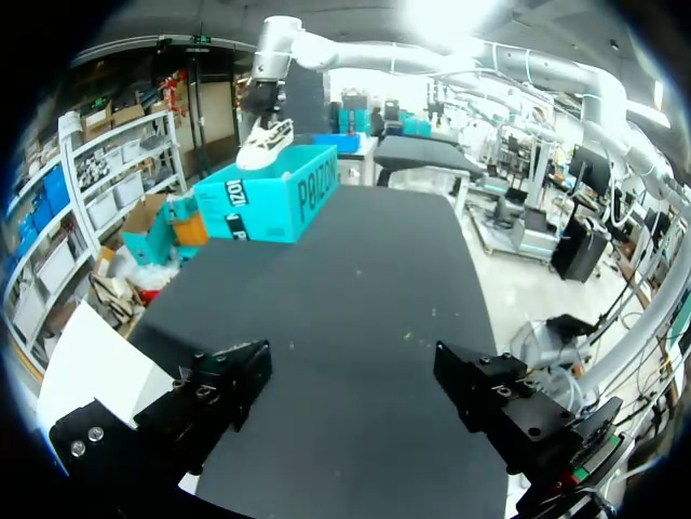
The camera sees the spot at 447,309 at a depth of 0.36 m.
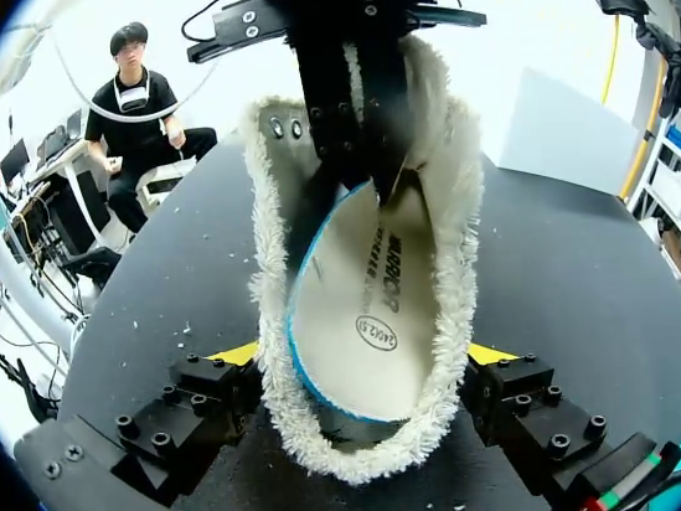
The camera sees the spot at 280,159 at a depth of 0.10 m.
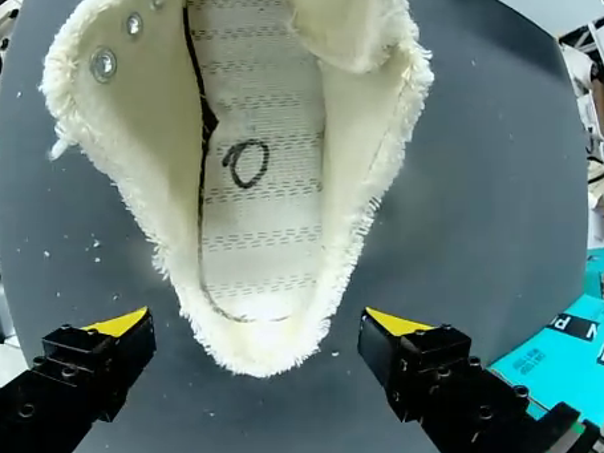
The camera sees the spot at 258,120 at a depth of 0.14 m.
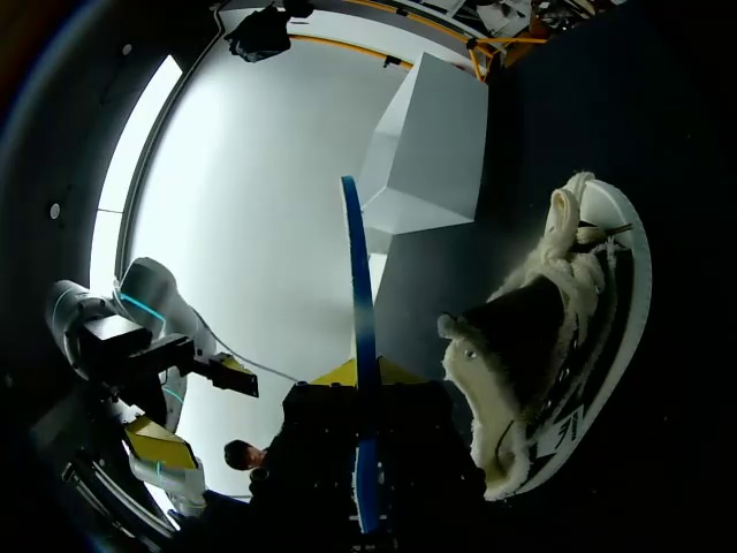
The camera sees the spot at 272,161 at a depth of 1.31 m.
